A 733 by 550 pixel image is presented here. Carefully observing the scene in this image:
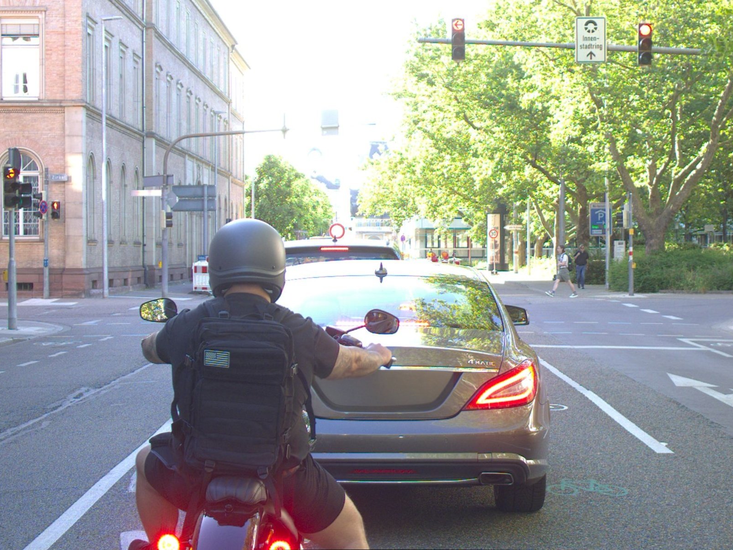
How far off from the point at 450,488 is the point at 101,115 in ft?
140

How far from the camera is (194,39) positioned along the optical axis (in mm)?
69829

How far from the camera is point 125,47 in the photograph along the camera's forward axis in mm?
53990

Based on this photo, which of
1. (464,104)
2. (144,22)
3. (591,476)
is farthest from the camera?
(464,104)

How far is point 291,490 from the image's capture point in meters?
4.97

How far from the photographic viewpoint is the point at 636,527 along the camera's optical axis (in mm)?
8714

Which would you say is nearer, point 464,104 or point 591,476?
point 591,476

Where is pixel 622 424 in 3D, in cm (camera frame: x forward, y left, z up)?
(1371, -224, -130)

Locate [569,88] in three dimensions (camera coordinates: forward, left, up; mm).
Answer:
(58155, -7526, 6885)

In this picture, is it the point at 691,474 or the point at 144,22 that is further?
the point at 144,22

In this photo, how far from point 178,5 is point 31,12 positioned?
54.5 feet

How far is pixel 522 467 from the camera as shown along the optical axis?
790 cm

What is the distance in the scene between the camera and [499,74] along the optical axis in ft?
230

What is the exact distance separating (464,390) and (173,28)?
5509 cm

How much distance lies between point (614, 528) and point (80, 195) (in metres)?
41.3

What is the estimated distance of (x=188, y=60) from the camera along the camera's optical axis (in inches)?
2655

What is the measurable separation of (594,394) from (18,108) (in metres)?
35.2

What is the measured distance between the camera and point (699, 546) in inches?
321

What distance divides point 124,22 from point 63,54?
18.4 ft

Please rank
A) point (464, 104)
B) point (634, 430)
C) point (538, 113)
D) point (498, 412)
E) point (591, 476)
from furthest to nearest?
point (464, 104) > point (538, 113) > point (634, 430) > point (591, 476) > point (498, 412)

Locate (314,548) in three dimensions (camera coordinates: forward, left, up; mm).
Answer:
(5283, 175, -913)

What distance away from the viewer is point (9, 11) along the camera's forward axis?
48408mm

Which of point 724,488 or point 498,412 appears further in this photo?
point 724,488
